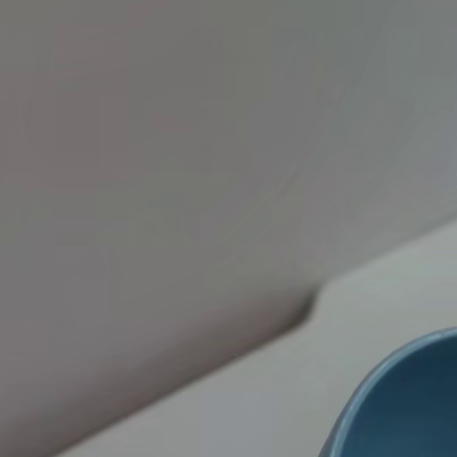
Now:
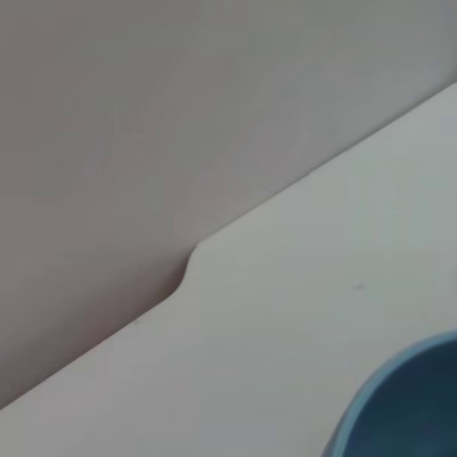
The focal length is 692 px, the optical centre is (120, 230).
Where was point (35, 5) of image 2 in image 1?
[212, 29]
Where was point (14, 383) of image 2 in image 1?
[132, 390]
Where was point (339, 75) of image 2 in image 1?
out of view
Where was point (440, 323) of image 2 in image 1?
out of view
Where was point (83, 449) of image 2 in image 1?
out of view
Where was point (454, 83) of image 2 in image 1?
out of view
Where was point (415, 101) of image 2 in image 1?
out of view
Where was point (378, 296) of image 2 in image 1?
out of view
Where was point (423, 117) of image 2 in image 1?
out of view
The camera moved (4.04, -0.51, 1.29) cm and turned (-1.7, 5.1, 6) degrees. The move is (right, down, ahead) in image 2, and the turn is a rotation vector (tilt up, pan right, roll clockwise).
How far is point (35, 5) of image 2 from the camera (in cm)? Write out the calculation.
Same point in image 1: (212, 29)
Lens distortion: small
With the camera's turn undone = (212, 29) rotated by (1.7, -5.1, -6) degrees = (128, 3)
Parallax in x = 128 - 35 = 93 px
Pixels from centre = 128 - 120 = 8 px
Depth = (focal length * move right - pixels from centre * move ahead) / parallax = (692 * 4.04 - 8 * 1.29) / 93 = (2795.68 - 10.32) / 93 = 2785.36 / 93 = 30.0 cm
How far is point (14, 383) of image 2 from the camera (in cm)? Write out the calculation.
Same point in image 1: (132, 390)
Lens distortion: small
With the camera's turn undone = (132, 390) rotated by (1.7, -5.1, -6) degrees = (86, 370)
Parallax in x = 86 - 14 = 72 px
Pixels from centre = 86 - 120 = -34 px
Depth = (focal length * move right - pixels from centre * move ahead) / parallax = (692 * 4.04 - (-34) * 1.29) / 72 = (2795.68 - (-43.86)) / 72 = 2839.54 / 72 = 39.4 cm
